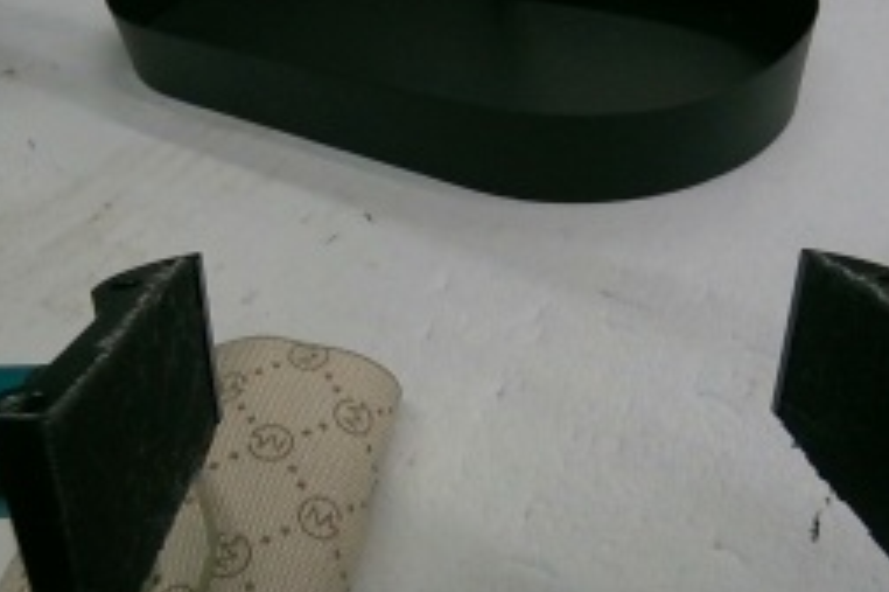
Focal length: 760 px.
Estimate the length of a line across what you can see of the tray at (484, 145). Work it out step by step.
Actual size ≈ 24.9 cm
Edge pixels: (131, 61), (803, 61)
Size in the image = 803 − 131 = 672 px
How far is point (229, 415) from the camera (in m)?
0.149
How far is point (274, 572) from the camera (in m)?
0.129
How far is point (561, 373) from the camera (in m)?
0.184
